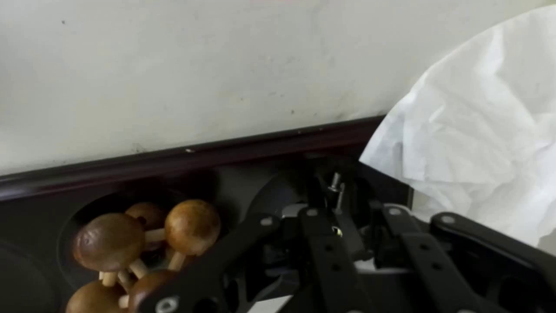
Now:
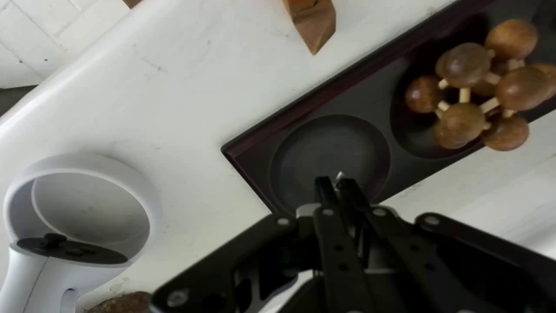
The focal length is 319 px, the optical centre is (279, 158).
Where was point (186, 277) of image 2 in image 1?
on the gripper
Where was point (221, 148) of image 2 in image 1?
out of view
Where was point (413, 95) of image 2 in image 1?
[76, 242]
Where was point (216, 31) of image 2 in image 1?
out of view
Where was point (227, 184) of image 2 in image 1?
out of view
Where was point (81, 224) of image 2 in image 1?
out of view
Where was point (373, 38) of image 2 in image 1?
[51, 152]
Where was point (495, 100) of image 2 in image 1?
[130, 298]
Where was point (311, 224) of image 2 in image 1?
on the gripper
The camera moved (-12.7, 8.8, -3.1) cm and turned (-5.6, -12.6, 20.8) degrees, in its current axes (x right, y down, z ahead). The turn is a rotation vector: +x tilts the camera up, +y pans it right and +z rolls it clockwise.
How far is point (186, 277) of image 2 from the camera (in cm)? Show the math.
Match in image 1: it moves with the camera, so can't triangulate
Depth by eye ≈ 9.1 cm
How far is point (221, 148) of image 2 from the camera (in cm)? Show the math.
Match in image 1: out of view, so can't triangulate
Depth by eye ≈ 21.8 cm
